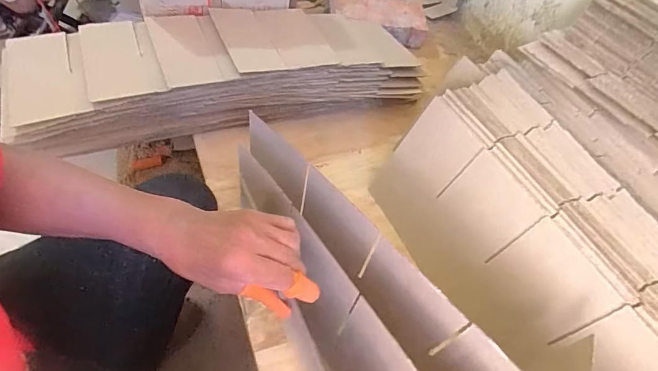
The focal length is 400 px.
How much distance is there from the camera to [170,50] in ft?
2.122

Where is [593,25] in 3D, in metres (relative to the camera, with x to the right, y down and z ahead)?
(0.355, -0.216, 0.553)

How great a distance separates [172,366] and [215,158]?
43.6 cm

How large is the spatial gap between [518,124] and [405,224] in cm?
21.0

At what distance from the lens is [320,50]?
706 millimetres

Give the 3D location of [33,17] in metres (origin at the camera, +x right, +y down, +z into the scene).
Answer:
(-0.804, -0.455, 1.035)

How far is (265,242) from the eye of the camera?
32.0 cm

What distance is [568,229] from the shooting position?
1.463 feet

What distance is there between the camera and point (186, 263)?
1.032 ft

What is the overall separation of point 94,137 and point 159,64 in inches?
6.00

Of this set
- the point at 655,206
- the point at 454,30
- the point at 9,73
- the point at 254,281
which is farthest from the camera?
the point at 454,30

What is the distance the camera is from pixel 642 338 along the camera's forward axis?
0.391 metres

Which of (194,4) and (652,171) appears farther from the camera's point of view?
(194,4)

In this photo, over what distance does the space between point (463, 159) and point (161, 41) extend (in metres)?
0.521

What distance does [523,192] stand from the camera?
1.559 feet

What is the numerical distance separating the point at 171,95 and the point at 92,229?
326 mm

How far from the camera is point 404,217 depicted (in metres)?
0.618

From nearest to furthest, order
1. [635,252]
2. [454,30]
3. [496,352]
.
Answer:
[496,352]
[635,252]
[454,30]

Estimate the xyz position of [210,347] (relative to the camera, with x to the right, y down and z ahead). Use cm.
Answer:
(-24.8, 33.5, 80.9)

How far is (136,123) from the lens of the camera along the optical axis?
61.7cm

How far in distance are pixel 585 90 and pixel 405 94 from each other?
30.9 cm

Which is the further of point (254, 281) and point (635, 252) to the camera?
point (635, 252)

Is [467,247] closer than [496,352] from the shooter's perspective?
No
